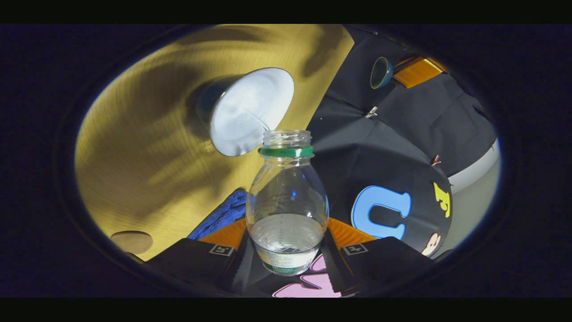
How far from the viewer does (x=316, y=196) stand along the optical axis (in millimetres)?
96

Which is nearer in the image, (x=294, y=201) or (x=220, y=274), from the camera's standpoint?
(x=220, y=274)

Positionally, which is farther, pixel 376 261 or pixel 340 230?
pixel 340 230

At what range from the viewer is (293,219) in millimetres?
92

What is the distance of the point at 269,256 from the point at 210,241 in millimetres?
49

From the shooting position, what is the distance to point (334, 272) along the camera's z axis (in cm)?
7.1

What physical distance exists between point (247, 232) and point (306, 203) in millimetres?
57

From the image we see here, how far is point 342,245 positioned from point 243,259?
0.220 ft

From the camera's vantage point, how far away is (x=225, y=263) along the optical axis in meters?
0.062

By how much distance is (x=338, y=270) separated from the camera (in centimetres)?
6.5

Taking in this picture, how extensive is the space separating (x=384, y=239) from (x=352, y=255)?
31 millimetres

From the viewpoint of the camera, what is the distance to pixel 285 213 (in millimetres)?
92

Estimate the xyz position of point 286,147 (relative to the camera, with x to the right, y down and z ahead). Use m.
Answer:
(0.003, -0.019, 0.088)

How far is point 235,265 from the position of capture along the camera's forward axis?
6.7cm

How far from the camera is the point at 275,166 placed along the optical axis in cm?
9.3

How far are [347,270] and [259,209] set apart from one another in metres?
0.073

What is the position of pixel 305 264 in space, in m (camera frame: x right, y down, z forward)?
(0.021, 0.092, 0.109)

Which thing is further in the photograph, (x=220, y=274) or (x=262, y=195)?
(x=262, y=195)

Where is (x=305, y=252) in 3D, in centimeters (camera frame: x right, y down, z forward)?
(1.8, 6.6, 9.6)

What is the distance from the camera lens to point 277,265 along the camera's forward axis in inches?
4.10

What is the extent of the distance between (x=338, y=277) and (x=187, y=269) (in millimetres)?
87
